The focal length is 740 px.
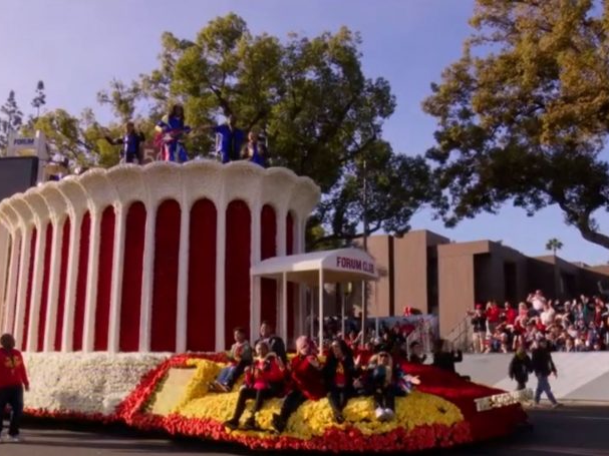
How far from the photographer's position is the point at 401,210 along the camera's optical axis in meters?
26.5

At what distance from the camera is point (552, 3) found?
2602 centimetres

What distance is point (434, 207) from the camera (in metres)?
27.9

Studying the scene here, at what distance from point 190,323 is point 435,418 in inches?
224

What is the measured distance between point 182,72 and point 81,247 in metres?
11.6

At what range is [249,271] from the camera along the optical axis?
14.6 metres

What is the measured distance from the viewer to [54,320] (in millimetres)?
15541

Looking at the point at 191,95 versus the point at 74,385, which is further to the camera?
the point at 191,95

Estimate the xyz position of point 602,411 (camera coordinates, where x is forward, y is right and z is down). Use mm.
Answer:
(16368, 6617, 4077)

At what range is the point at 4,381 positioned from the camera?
12.0 metres

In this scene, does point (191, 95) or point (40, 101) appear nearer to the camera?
point (191, 95)

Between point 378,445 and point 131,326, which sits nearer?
point 378,445

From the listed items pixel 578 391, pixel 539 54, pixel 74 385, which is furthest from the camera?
pixel 539 54

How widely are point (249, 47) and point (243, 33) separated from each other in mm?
1134

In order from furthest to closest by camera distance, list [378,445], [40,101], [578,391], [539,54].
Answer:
[40,101] → [539,54] → [578,391] → [378,445]

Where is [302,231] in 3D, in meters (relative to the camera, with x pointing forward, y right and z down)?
(16.09, -0.04, 0.07)

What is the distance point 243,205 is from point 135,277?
8.37 feet

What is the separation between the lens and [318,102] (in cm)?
2505

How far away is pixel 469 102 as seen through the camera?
93.1ft

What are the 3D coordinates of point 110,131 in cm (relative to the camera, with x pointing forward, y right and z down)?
(2914, -764, -380)

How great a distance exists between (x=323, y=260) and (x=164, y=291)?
11.2 ft

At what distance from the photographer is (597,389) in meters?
19.2

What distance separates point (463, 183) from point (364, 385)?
18.9 m
